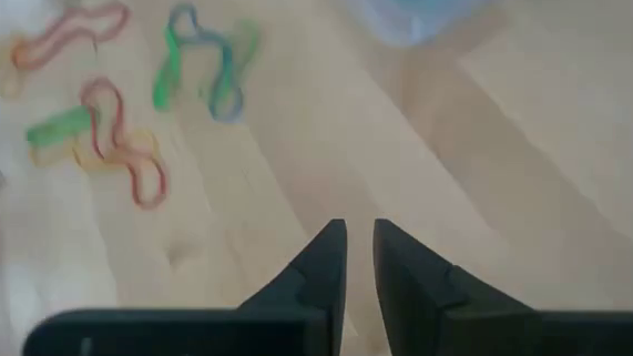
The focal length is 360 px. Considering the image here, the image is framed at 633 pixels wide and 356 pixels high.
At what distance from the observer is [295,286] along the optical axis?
2.55 inches

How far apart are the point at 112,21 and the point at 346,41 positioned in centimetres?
25.4

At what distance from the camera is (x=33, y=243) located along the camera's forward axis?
0.301 metres

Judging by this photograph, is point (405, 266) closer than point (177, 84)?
Yes

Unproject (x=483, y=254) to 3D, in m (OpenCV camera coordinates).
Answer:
(0.089, 0.041, 0.188)

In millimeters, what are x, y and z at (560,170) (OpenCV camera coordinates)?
(131, -4, 188)

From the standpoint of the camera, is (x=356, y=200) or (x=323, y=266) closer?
(x=323, y=266)

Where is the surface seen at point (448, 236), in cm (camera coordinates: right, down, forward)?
(7.3, 3.2, 19.7)

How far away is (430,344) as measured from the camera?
65 millimetres

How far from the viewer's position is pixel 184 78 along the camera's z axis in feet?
0.999

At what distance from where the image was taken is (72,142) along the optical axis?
32.5cm

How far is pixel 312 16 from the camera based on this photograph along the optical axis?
0.922 ft

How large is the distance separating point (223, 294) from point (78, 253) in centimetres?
13.6

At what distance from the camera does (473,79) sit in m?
0.221

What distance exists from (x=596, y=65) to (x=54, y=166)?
0.413m

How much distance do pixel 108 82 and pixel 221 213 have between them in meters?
0.190

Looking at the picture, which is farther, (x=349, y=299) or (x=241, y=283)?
(x=241, y=283)

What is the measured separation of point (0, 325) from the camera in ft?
0.928

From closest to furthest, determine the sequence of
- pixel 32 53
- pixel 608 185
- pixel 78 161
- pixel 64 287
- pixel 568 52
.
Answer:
pixel 608 185
pixel 568 52
pixel 64 287
pixel 78 161
pixel 32 53

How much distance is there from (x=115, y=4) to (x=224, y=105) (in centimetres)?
20.2

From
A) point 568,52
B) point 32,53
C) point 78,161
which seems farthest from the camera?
point 32,53

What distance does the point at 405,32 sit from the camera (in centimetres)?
24.8

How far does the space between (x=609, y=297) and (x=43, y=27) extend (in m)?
0.546
